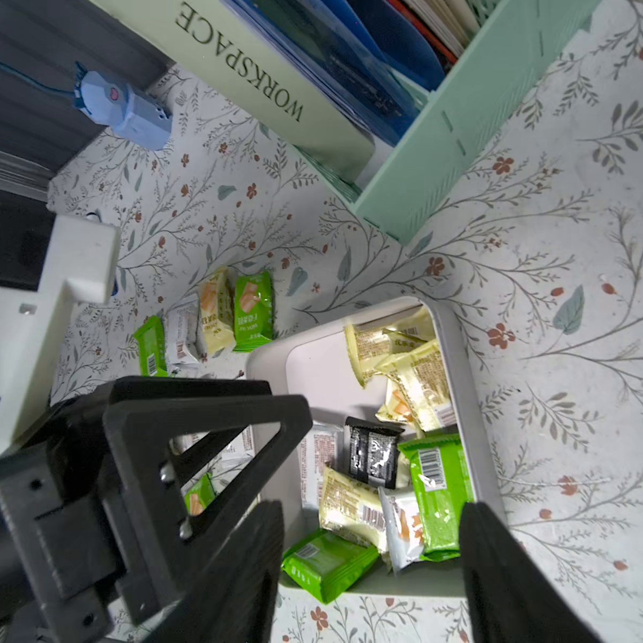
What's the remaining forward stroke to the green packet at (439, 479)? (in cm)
11.0 cm.
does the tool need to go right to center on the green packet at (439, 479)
Yes.
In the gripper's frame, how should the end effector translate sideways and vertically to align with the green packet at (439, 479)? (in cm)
Right: 4.3 cm and down: 11.5 cm.
